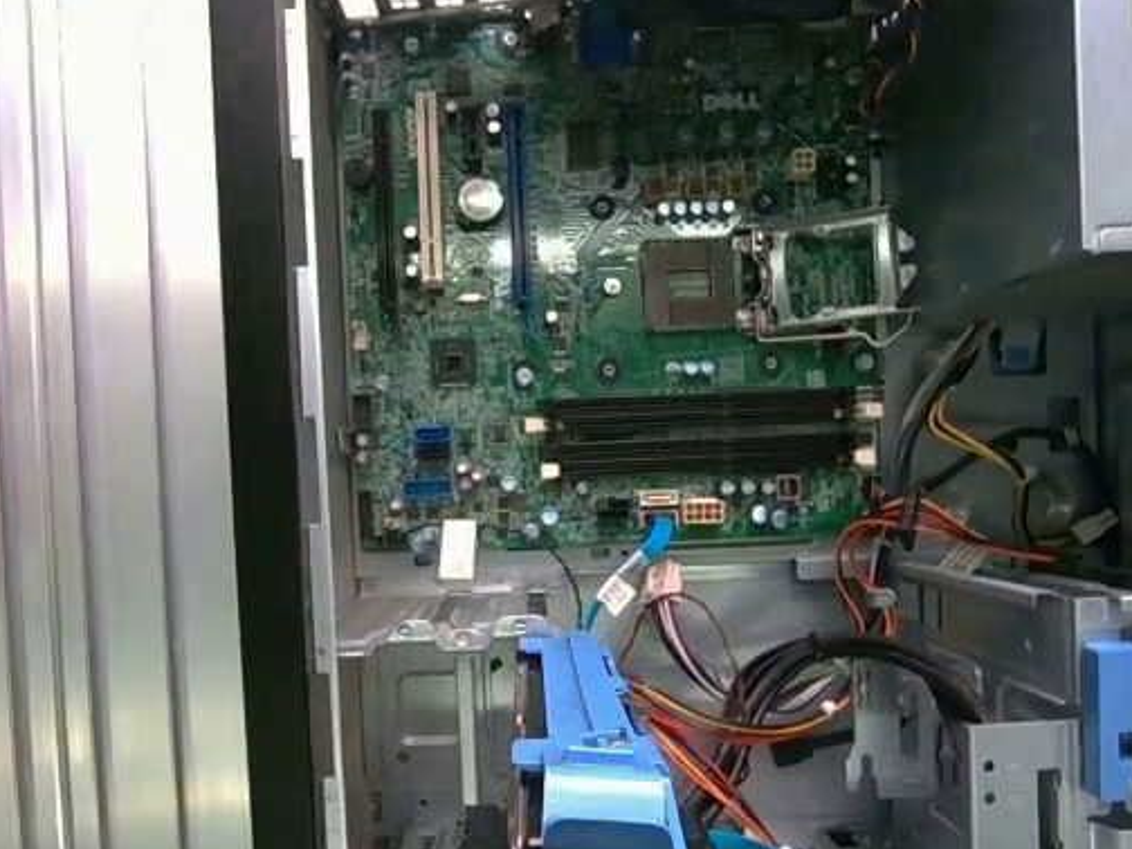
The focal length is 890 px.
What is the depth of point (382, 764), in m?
0.43
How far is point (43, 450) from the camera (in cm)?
43.3
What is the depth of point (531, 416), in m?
0.41
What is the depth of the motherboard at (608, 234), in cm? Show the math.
Real size ≈ 23.1 cm
Endpoints: (606, 31), (613, 540)
Size in pixels = sqrt((613 - 606)^2 + (540 - 31)^2) = 509 px
Distance from the camera = focal length * real size / size in pixels = 890 * 23.1 / 509 = 40.4 cm
